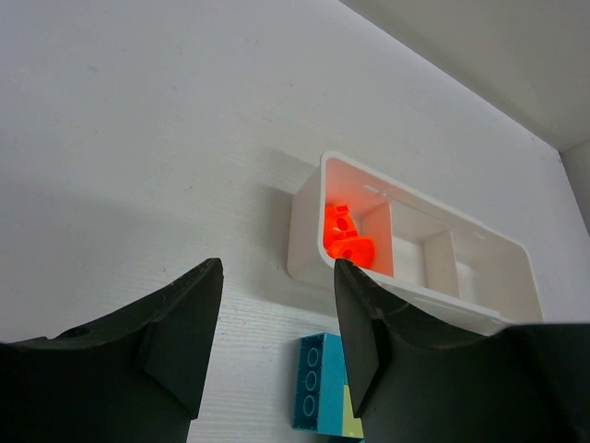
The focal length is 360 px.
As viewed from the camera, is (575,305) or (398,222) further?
(575,305)

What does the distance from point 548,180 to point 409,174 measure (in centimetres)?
42.5

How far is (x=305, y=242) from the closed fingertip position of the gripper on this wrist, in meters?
0.12

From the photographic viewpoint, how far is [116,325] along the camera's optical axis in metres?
0.08

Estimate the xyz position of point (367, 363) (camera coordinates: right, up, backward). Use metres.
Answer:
(0.018, -0.035, -0.091)

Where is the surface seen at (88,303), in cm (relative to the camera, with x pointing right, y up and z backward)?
(-12.5, -4.6, -21.4)

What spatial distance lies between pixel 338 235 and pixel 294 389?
129mm

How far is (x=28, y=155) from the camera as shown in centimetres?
22.6

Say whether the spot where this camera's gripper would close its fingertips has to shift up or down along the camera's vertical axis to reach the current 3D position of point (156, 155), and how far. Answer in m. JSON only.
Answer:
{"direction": "up", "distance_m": 0.070}

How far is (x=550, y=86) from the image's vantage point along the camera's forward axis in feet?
2.12

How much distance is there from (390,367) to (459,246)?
37.1cm

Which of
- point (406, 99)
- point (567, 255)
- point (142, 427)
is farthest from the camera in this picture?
point (567, 255)

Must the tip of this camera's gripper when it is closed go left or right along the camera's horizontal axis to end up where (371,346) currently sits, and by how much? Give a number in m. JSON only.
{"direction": "right", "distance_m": 0.024}

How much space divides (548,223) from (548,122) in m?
0.25

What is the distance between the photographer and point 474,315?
0.33m

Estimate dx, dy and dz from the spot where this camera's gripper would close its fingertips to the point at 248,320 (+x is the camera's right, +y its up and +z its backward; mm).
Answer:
(-30, -52, -114)

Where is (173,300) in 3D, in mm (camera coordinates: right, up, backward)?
(-33, -20, -97)

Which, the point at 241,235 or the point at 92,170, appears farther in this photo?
the point at 241,235

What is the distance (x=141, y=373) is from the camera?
71mm

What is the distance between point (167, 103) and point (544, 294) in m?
0.55

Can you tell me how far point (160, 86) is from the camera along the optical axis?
297 millimetres

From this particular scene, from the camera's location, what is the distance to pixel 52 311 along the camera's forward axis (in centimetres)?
20.3

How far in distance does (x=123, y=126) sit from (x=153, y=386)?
0.24 m

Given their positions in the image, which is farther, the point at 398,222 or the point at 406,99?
the point at 406,99

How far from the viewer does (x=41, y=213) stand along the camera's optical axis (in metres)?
0.22

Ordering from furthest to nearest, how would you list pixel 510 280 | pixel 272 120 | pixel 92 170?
pixel 510 280, pixel 272 120, pixel 92 170

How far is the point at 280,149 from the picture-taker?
342 mm
